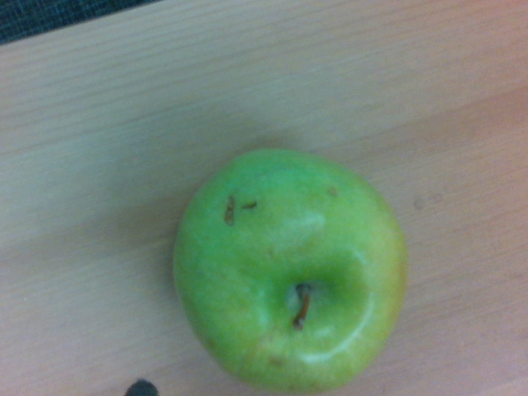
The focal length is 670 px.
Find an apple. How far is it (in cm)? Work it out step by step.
Location: (289, 268)
Edge pixels: (177, 235), (400, 309)
Apparent span = √((400 - 177)² + (309 - 235)²) = 235 px
Physical span ≈ 6.2 cm
Depth = focal length · physical span / apparent span = 670 · 6.2 / 235 = 17.7 cm
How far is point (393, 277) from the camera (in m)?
0.178
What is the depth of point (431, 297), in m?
0.218
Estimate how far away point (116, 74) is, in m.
0.212
